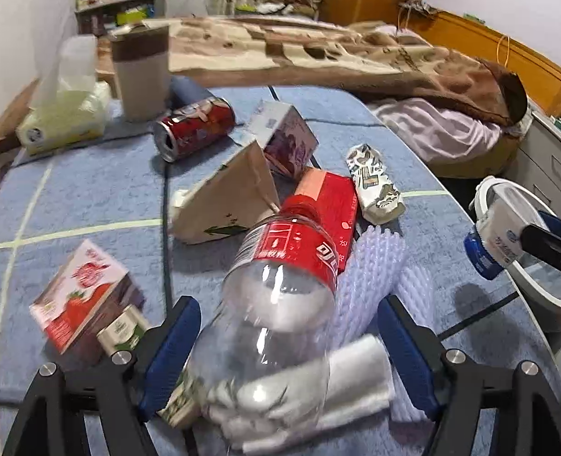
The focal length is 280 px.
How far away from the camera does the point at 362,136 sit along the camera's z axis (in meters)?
0.368

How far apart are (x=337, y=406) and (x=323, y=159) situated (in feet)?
0.851

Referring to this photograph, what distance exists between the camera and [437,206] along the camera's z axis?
29.0 cm

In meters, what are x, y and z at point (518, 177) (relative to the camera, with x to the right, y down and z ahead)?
(0.907, -0.192, 0.785)

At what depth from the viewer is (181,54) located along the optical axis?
2.372 ft

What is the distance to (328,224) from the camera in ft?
0.759

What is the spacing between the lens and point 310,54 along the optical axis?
830mm

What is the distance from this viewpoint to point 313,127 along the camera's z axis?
364 mm

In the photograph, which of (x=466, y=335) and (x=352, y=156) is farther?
(x=352, y=156)

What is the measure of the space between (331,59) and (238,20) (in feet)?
2.800

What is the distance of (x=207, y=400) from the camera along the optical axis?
4.85 inches

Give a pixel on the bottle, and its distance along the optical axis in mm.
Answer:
(280, 292), 133 mm

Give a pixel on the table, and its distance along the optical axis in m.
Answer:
(64, 195), 0.239 m

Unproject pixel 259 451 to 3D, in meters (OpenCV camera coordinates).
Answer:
(-0.013, 0.122, 0.120)

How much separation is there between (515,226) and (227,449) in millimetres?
228

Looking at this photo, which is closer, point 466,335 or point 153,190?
point 466,335

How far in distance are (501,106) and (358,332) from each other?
1.034 meters

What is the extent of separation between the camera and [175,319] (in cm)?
9.3

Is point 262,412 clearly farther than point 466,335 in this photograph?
No
